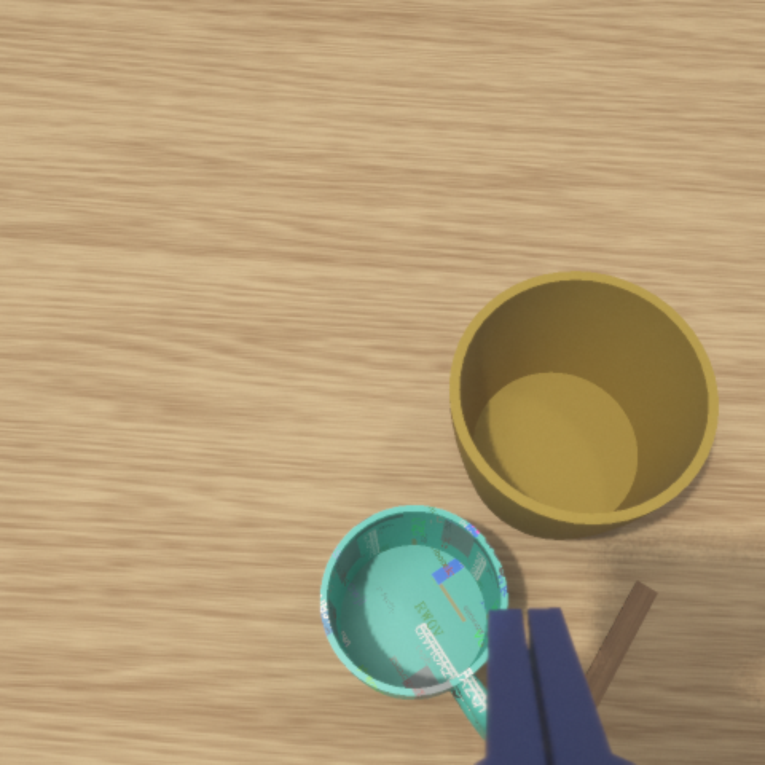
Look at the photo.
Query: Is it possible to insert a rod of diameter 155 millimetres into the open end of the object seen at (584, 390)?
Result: No.
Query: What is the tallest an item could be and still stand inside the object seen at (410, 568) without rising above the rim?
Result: 64 millimetres.
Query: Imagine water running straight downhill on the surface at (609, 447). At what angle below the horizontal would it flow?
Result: 0 degrees.
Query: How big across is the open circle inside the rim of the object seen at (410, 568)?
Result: 69 millimetres.
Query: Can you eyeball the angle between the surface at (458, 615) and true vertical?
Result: 90 degrees.
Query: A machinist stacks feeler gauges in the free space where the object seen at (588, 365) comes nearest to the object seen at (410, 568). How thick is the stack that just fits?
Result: 15 millimetres.
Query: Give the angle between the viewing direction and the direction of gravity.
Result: 22 degrees.
